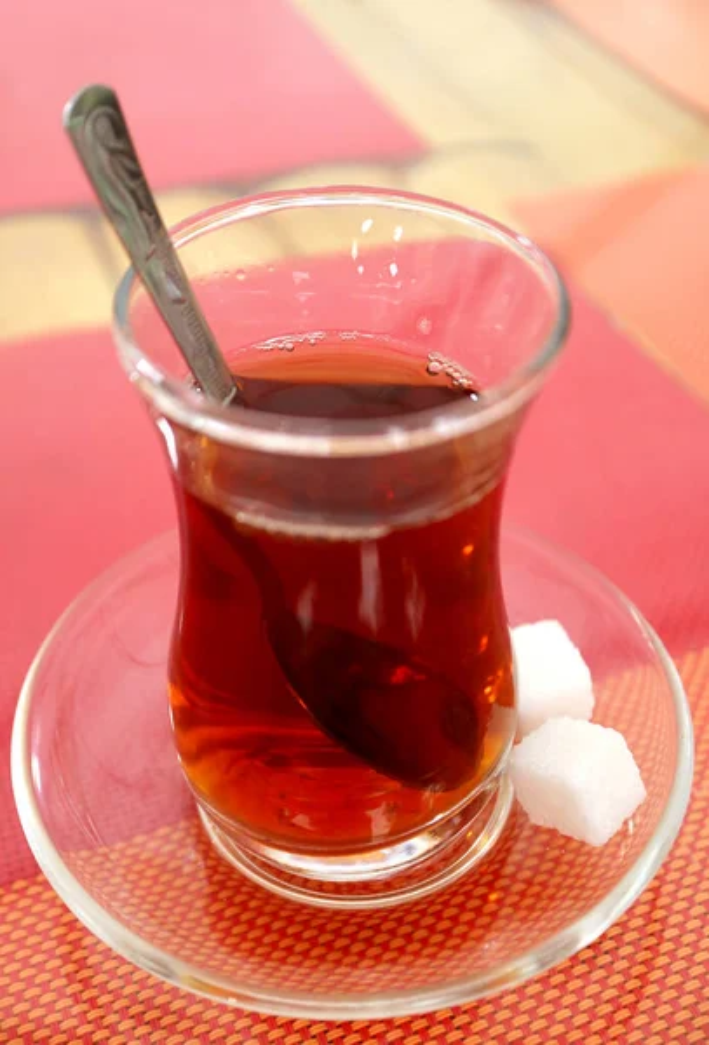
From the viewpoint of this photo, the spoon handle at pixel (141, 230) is 23.1 centimetres away.
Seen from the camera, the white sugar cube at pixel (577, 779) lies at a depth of 27.1 centimetres.
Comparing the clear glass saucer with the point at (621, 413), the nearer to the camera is the clear glass saucer.
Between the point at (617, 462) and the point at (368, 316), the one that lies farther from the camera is the point at (617, 462).
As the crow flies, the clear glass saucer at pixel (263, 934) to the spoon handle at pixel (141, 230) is 10.5 centimetres.
